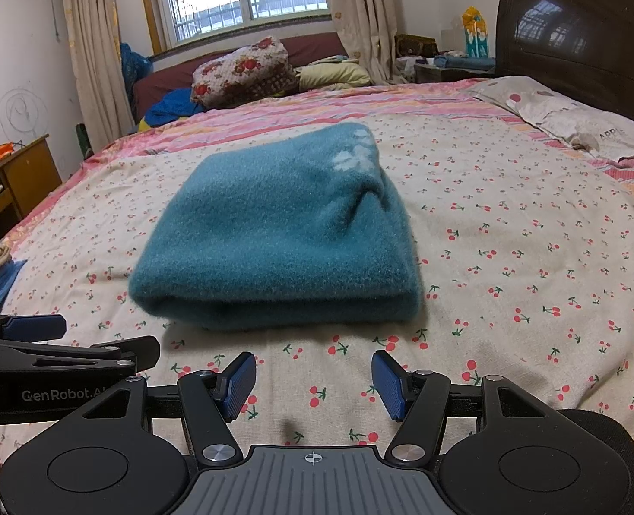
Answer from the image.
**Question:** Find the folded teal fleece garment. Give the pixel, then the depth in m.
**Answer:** x=280, y=241, 0.23 meters

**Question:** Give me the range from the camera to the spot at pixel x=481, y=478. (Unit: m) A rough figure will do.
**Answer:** about 0.04 meters

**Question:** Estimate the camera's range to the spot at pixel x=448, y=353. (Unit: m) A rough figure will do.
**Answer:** about 0.20 meters

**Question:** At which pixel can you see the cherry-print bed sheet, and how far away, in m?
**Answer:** x=508, y=250, 0.27 meters

